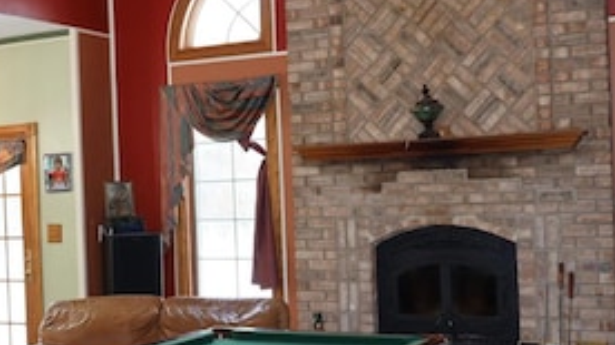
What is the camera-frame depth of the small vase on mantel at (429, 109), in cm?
671.1
